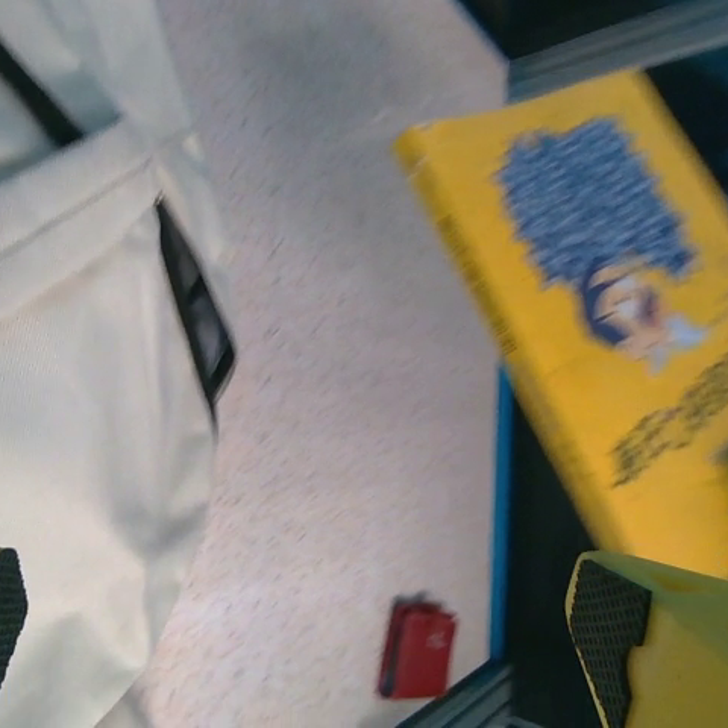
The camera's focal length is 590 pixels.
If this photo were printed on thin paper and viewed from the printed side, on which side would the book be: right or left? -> right
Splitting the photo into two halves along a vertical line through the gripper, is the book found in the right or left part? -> right
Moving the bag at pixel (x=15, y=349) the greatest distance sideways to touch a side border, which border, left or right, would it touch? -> right
